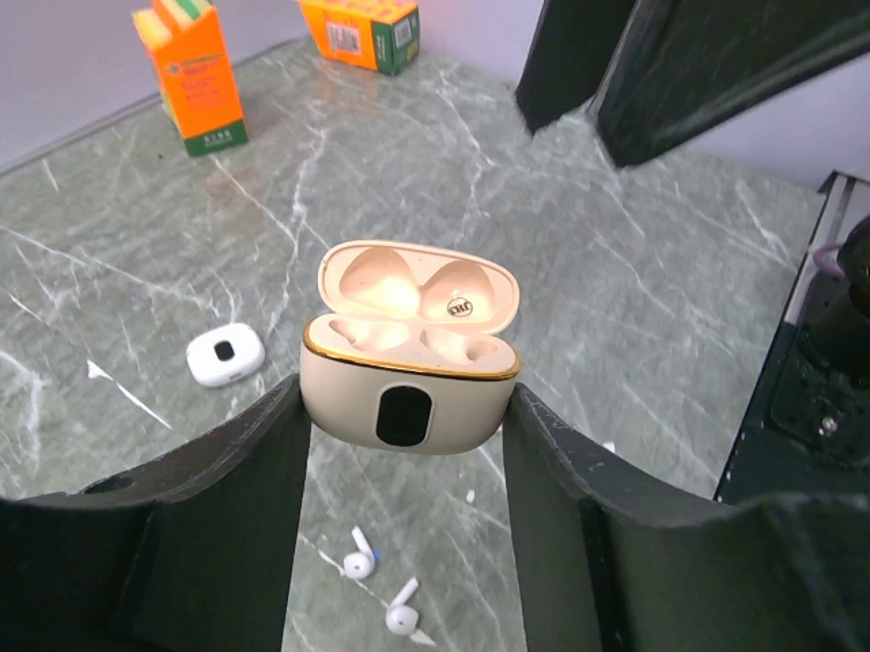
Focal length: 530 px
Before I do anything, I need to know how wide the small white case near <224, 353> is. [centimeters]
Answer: roughly 5.2 centimeters
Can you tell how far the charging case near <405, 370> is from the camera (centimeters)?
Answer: About 12.1 centimeters from the camera.
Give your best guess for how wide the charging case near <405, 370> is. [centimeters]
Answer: Approximately 5.2 centimeters.
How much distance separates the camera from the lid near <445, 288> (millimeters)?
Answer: Depth: 141 millimeters.
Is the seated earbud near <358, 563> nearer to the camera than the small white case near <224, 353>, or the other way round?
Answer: It's the seated earbud.
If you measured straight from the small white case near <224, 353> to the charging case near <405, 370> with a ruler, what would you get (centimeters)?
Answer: About 30.2 centimeters apart.
